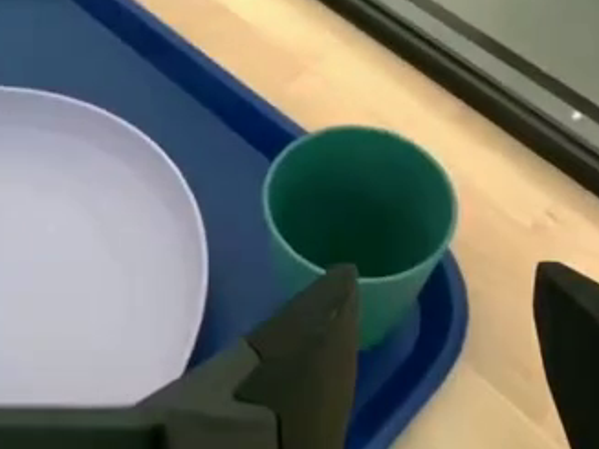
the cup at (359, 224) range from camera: 295mm
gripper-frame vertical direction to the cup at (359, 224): Down
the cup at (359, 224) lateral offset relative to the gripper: Left 25mm
